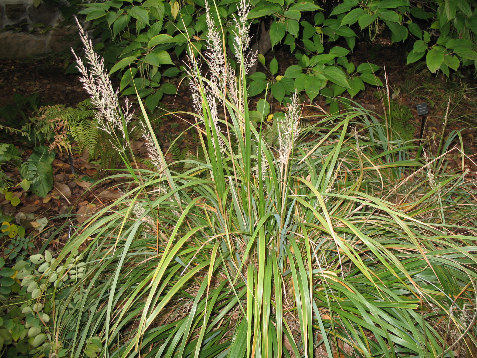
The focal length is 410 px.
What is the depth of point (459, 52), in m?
1.418
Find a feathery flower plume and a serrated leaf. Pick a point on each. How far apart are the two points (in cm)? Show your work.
Feathery flower plume: at (102, 94), depth ~ 93.5 cm
Serrated leaf: at (41, 171), depth ~ 156.4 cm
Gap across the image ~ 46.8 cm
Depth gap = 156.4 - 93.5 = 62.9 cm
Distance = sqrt(gap across the image**2 + depth gap**2) = sqrt(46.8**2 + 62.9**2) = 78.4 cm
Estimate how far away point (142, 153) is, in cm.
193.5
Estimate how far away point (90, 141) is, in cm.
170.6
